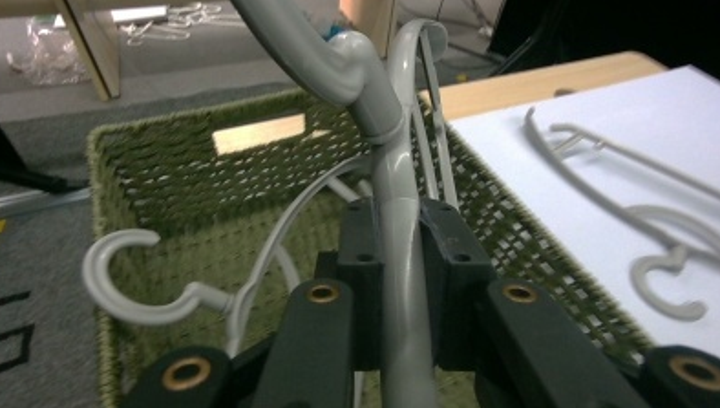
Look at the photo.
<question>From where the camera stands, is the spot at column 424, row 218 or the spot at column 165, row 30 closer?</question>
<answer>The spot at column 424, row 218.</answer>
<question>In terms of distance from the camera, does the spot at column 86, row 125 exceed the spot at column 324, row 125?</question>
<answer>Yes.</answer>
<question>closest to cam between the spot at column 123, row 132 and the spot at column 368, row 313?</question>
<answer>The spot at column 368, row 313.</answer>
<question>depth from camera for the spot at column 466, row 352
Say it as you would aloud.</question>
<answer>Eight centimetres.</answer>
